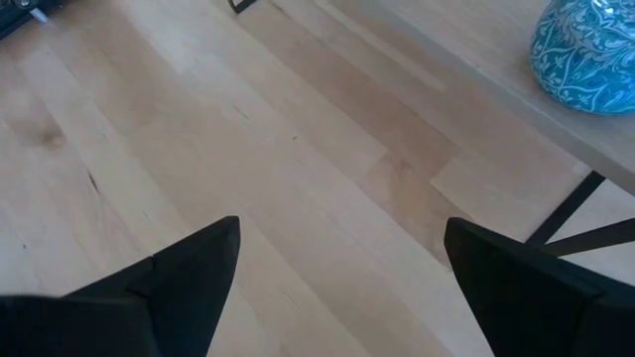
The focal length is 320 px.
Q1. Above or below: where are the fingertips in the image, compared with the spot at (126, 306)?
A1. In the image, the fingertips are above the spot at (126, 306).

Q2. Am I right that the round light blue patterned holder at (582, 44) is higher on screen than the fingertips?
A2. Yes.

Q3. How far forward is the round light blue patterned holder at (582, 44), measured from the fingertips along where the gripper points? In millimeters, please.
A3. The axial distance from the jaws to the round light blue patterned holder at (582, 44) is 33 millimeters.

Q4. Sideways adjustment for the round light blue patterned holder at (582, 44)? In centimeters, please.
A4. The lateral move that lines the hand up with the round light blue patterned holder at (582, 44) is 8.8 centimeters right.

